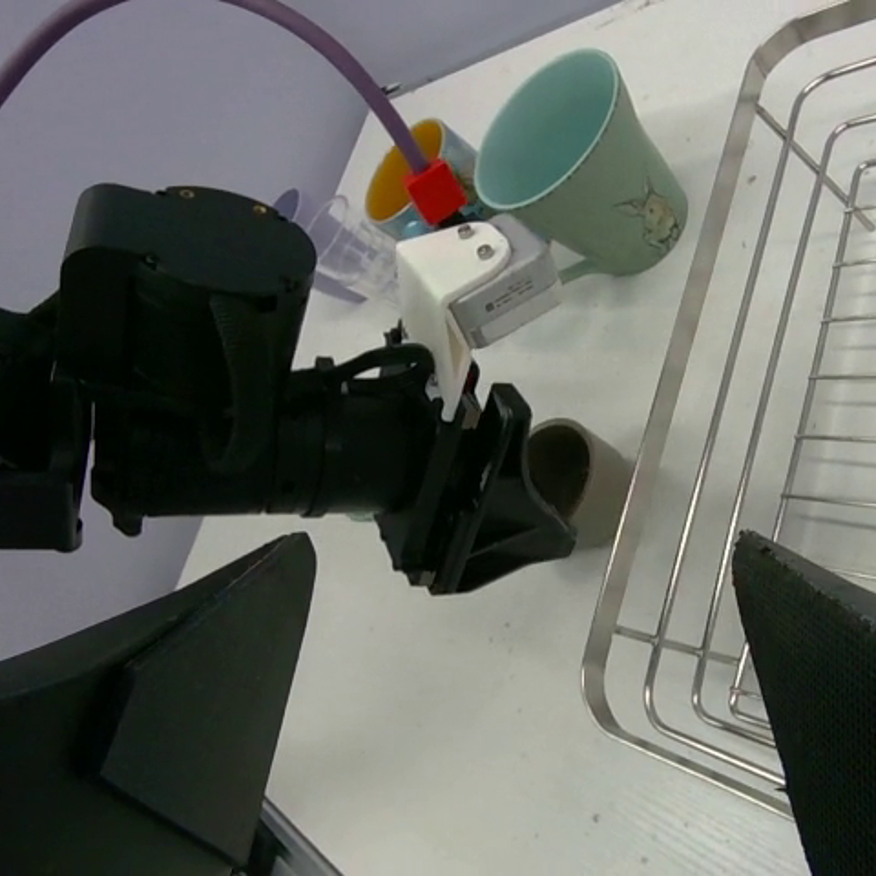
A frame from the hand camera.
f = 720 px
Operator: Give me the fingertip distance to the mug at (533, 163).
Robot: 0.366 meters
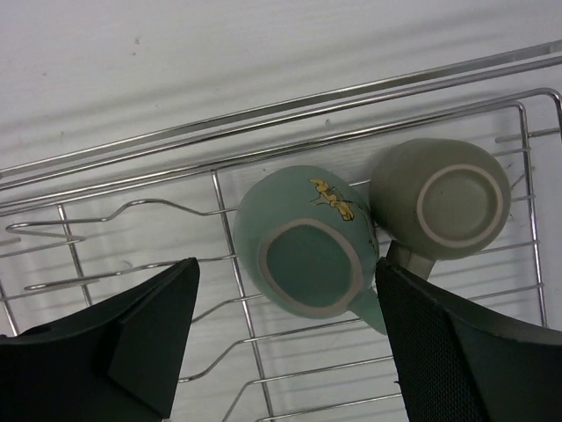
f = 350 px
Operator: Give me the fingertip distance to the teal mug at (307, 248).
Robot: 0.014 meters
